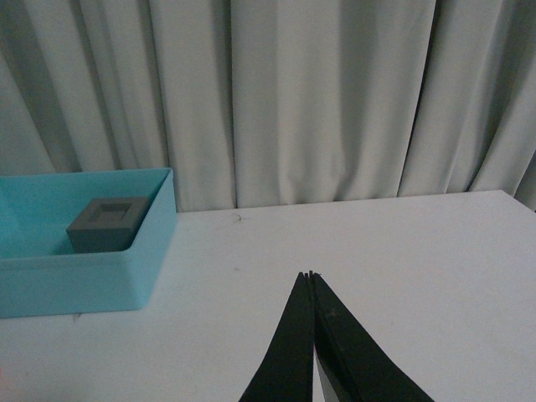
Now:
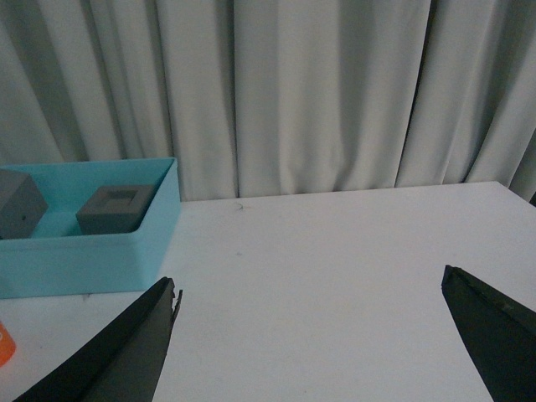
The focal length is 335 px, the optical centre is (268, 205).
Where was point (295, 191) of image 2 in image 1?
[294, 201]
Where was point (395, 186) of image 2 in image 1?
[398, 195]
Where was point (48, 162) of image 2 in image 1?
[38, 173]
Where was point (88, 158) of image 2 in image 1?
[80, 168]
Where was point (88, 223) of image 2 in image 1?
[79, 238]
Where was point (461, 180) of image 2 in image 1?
[465, 189]
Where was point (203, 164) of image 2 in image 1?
[199, 174]
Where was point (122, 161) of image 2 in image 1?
[116, 171]
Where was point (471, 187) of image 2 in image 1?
[475, 196]
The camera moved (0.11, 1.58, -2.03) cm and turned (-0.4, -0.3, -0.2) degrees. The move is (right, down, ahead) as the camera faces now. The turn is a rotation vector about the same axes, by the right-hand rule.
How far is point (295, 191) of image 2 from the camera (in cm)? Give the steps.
Same point in image 1: (294, 201)
Lens distortion: small
Corrected for the turn = (294, 201) rotated by (0.4, 0.3, 0.2) degrees = (296, 199)
Parallax in y = 199 - 191 = 8 px, too small to triangulate
Depth by eye ≈ 69.0 cm
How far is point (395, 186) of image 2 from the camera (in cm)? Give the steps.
Same point in image 1: (398, 195)
Lens distortion: small
Corrected for the turn = (398, 195) rotated by (0.4, 0.3, 0.2) degrees = (400, 193)
Parallax in y = 193 - 186 = 7 px, too small to triangulate
Depth by eye ≈ 69.8 cm
